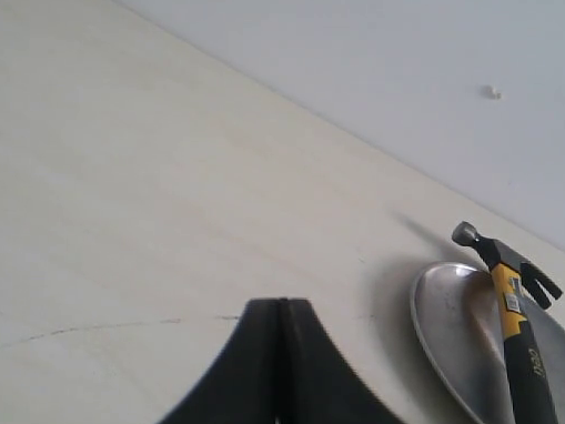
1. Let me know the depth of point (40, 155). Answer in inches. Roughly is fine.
15
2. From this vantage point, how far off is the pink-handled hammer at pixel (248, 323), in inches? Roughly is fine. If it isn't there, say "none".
none
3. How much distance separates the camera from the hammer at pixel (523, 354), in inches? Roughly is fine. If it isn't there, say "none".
16
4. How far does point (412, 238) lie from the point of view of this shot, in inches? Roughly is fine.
21
